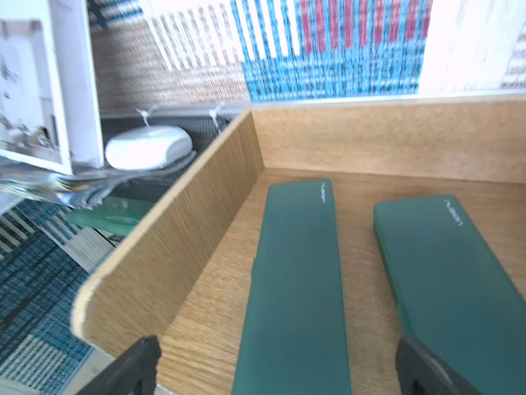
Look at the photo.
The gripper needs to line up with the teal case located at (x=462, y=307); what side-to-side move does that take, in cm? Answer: Something like 11.4cm right.
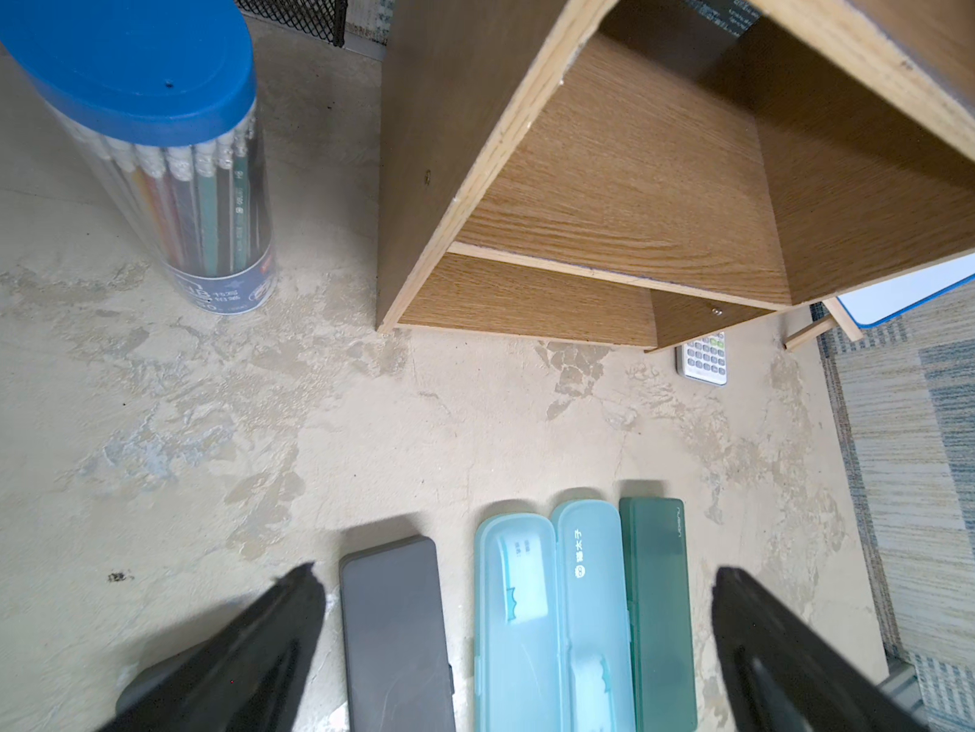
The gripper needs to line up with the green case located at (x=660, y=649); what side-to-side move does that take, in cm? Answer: Something like 13.2cm right.
